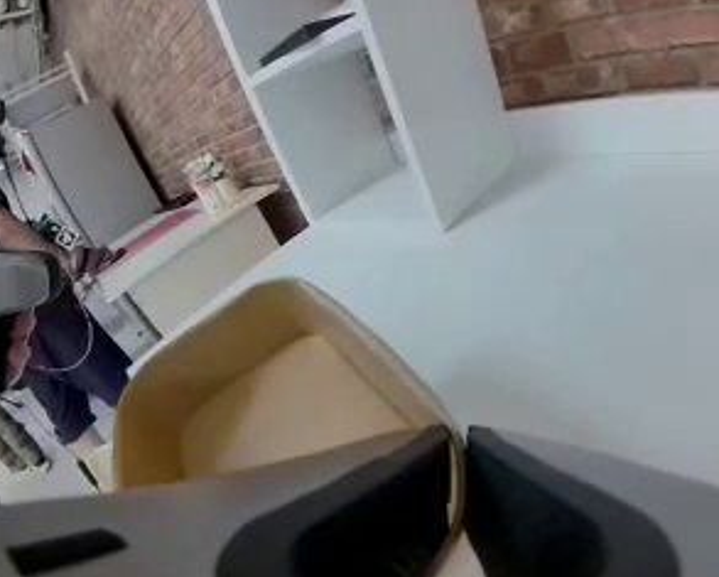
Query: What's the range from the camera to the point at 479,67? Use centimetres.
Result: About 43.3 cm from the camera.
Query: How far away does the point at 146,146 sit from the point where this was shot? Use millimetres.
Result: The camera is 2155 mm from the point at 146,146.
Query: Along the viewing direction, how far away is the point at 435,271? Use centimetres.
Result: About 37.7 cm.
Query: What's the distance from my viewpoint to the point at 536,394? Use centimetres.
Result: 21.8 cm from the camera.
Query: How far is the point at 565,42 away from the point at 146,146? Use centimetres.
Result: Around 243.4 cm, point to point.
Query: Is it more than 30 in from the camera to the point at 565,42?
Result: no
